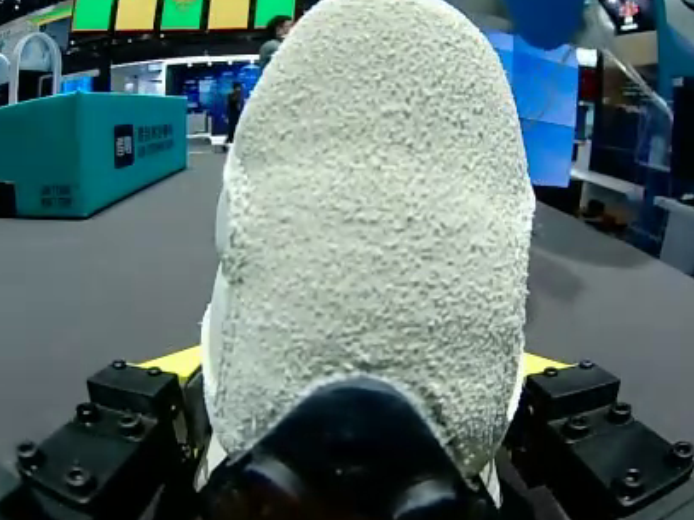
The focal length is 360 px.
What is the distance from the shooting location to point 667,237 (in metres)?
0.81

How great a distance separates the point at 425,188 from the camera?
0.06 m

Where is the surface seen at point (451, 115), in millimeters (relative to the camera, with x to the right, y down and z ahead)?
(20, -28, 64)

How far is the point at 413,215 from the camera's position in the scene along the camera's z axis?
0.06 m

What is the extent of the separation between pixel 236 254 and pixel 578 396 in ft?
0.26

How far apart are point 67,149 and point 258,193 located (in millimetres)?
380

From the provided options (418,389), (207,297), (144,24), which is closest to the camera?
(418,389)

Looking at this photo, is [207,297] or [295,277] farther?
[207,297]

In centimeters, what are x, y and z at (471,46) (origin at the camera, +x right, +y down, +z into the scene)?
(2.6, -4.5, 6.4)

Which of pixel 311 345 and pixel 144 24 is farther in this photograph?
pixel 144 24

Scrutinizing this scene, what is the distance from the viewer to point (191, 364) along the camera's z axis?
0.10 meters

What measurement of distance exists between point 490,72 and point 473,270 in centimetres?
4.2

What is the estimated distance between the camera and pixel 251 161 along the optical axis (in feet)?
0.22

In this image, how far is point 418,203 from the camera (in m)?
0.06

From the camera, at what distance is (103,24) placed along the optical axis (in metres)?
3.73

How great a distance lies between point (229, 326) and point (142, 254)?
0.787 feet

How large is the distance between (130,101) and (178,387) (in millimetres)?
460

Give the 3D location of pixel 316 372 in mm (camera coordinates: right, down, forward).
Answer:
(-6, 20, 63)

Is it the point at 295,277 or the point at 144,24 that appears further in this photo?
the point at 144,24

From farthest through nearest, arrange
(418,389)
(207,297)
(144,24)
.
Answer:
1. (144,24)
2. (207,297)
3. (418,389)

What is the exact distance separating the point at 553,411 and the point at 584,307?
0.576ft

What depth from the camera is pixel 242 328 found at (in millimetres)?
66

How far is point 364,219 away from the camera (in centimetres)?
6.4
